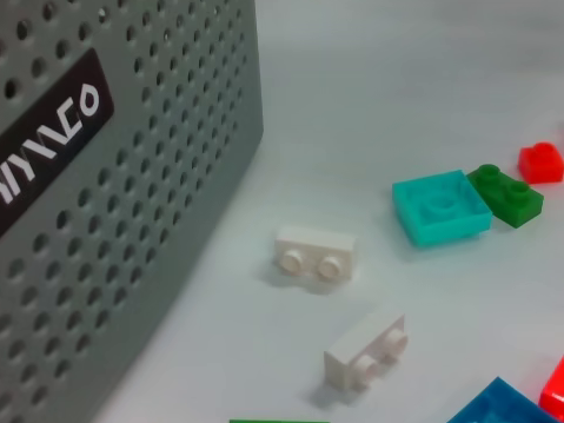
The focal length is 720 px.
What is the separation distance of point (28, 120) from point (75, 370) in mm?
80

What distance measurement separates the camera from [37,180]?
0.186 meters

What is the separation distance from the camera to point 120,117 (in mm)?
216

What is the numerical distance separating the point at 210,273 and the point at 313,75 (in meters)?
0.162

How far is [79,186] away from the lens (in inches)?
7.98

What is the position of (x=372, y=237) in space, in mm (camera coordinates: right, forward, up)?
(39, 304, -11)

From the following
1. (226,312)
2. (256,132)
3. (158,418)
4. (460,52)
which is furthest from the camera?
(460,52)

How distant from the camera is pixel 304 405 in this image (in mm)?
242

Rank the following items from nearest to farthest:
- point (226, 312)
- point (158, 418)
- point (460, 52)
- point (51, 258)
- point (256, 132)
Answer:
point (51, 258) → point (158, 418) → point (226, 312) → point (256, 132) → point (460, 52)

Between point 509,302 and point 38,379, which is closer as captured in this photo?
point 38,379

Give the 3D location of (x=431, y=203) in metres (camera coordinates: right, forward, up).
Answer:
(0.063, 0.304, 0.003)

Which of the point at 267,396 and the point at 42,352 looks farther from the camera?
the point at 267,396

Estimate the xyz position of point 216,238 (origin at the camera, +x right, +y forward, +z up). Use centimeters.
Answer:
(-2.9, 31.1, -1.2)

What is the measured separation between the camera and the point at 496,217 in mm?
307

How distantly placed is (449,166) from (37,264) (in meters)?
0.207

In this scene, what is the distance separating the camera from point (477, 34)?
430 mm

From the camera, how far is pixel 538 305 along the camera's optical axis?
268 millimetres

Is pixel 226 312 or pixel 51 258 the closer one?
pixel 51 258

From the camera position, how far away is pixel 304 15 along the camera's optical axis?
46.6 centimetres

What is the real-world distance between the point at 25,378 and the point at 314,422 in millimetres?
85

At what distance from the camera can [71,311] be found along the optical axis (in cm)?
21.0

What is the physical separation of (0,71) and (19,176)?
0.085ft

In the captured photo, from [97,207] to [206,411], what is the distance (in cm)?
8.1
